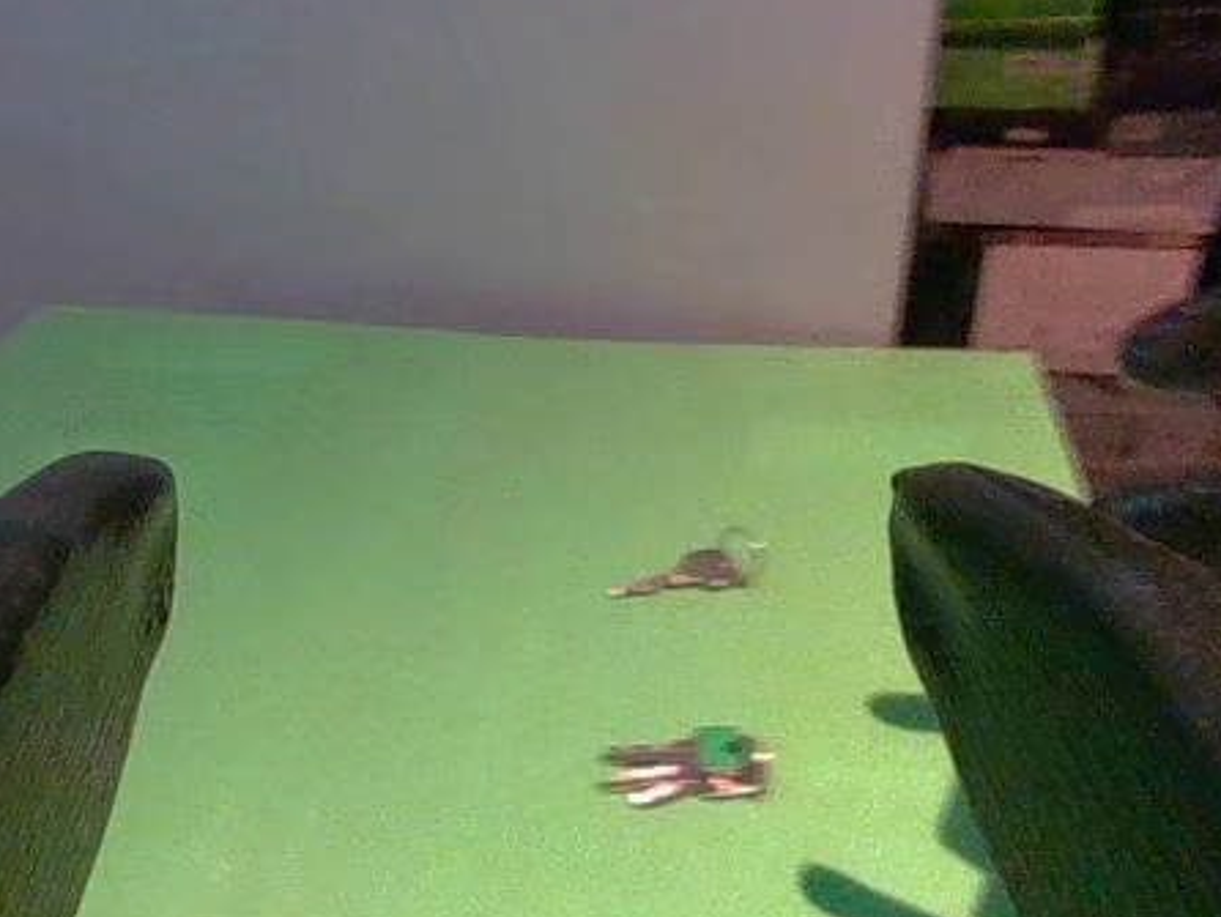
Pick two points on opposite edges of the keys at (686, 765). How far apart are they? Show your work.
Actual size ≈ 5.5 cm
Edge pixels: (610, 772), (774, 758)
Apparent size = √((774 − 610)² + (772 − 758)²) = 165 px
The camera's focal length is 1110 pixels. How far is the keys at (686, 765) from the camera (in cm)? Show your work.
Depth = focal length × actual size ÷ apparent size = 1110 × 5.5 ÷ 165 = 37.0 cm
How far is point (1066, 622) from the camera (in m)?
0.07
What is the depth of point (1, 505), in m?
0.08
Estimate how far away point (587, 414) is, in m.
0.56
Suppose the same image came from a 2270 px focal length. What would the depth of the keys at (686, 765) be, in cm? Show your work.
Depth = focal length × actual size ÷ apparent size = 2270 × 5.5 ÷ 165 = 75.7 cm
